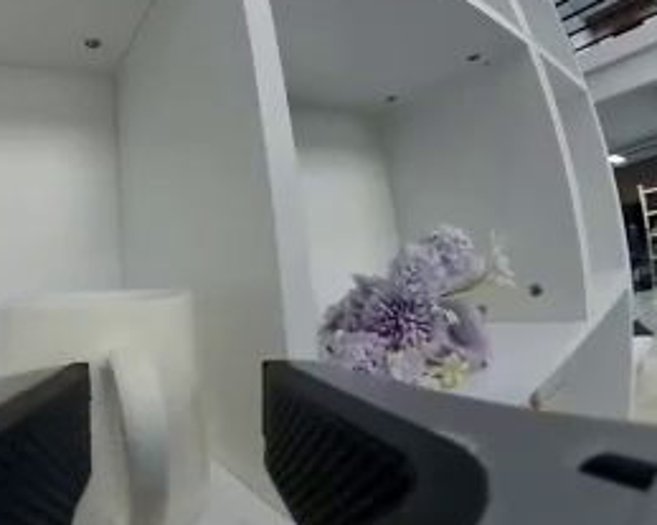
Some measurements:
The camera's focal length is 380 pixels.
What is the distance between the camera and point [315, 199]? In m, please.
0.484 meters
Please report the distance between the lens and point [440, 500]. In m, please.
0.054 meters
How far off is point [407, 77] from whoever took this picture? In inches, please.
17.8 inches
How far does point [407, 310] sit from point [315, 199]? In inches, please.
8.8 inches
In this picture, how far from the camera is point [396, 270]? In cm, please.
30.8 centimeters
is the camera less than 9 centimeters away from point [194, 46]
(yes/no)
No
